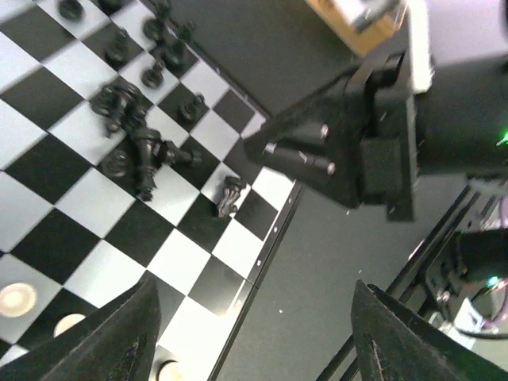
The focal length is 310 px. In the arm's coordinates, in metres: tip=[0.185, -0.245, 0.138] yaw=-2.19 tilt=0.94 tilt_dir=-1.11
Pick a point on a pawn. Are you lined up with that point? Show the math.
Pawn: at (152, 79)
Spot straight below the gripper: (154, 301)
Offset right in the picture ≈ -0.022 m
Offset up in the picture ≈ 0.149 m
Picture right, in the arm's axes = (cos(yaw), sin(yaw)) = (cos(-2.19), sin(-2.19)) = (-0.580, -0.814)
Picture up, in the arm's axes = (-sin(yaw), cos(yaw)) = (0.814, -0.580)
Move = offset right × picture right + offset up × picture up = -0.022 × (-0.580, -0.814) + 0.149 × (0.814, -0.580) = (0.134, -0.069) m
Goal = tip + move = (0.185, -0.245) + (0.134, -0.069) = (0.319, -0.314) m
Distance to move = √(0.134² + (-0.069)²) = 0.151 m
Lined up (within 0.02 m)? 0.151 ≥ 0.02, so no
